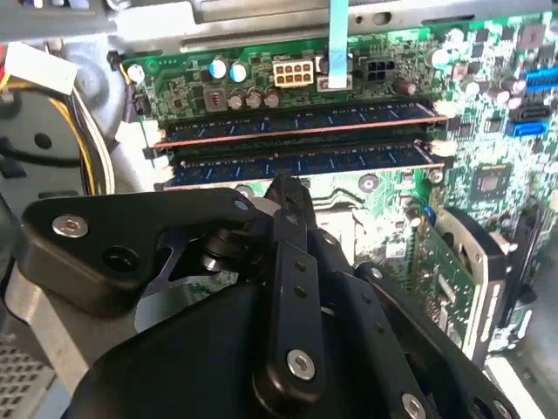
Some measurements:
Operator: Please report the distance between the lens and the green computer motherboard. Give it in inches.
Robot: 7.0 in
